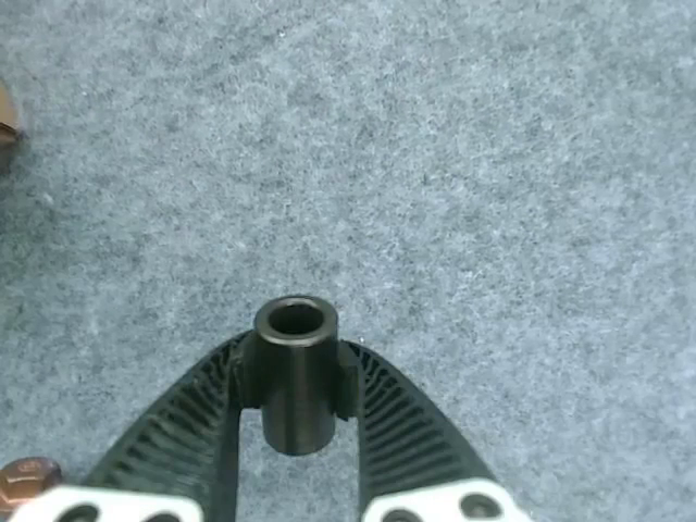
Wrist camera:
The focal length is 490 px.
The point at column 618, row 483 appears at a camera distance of 13 centimeters.
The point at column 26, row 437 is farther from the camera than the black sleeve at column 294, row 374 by 4 centimeters.
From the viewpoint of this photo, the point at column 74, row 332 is 15 centimeters away.
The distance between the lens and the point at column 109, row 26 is 15 centimeters.
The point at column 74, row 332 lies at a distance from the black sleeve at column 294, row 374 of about 8 centimeters.
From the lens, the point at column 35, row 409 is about 15 centimeters away.
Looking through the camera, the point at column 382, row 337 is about 14 centimeters away.
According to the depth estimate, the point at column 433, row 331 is 14 centimeters from the camera.
